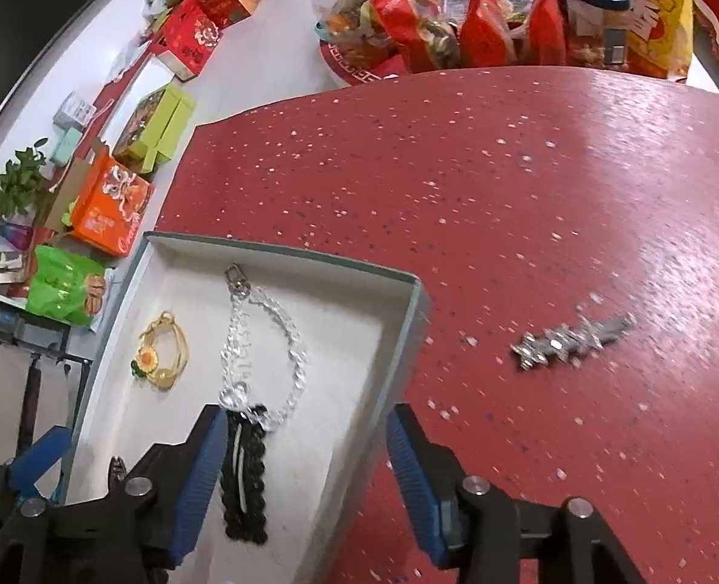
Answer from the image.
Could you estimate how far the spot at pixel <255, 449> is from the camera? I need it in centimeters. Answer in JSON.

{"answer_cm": 17.9}

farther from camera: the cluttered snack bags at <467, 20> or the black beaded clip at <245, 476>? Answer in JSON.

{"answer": "cluttered snack bags"}

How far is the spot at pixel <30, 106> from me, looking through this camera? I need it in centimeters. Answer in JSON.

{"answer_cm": 104.7}

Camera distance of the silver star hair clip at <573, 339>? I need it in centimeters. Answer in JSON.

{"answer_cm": 15.2}

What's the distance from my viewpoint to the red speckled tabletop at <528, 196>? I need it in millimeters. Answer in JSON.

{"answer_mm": 191}

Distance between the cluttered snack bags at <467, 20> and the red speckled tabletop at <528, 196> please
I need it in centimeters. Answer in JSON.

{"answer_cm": 31.2}

